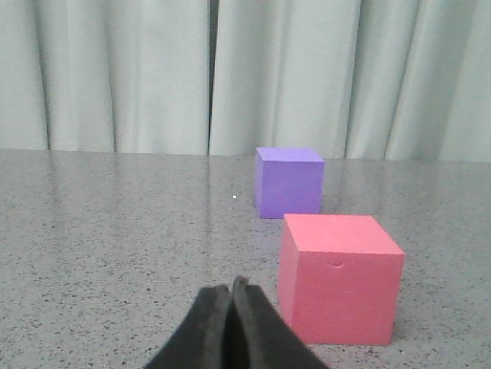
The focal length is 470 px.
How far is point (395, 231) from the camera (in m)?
0.450
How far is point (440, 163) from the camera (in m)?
0.721
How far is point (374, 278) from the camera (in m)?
0.261
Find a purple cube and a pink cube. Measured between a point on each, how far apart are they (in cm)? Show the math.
Purple cube: at (288, 172), depth ≈ 45.5 cm
Pink cube: at (341, 263), depth ≈ 25.8 cm
Difference in the image plane ≈ 6.5 cm
Depth difference = 45.5 − 25.8 = 19.7 cm
Distance = √(difference in the image plane² + depth difference²) = √(6.5² + 19.7²) = 20.7 cm
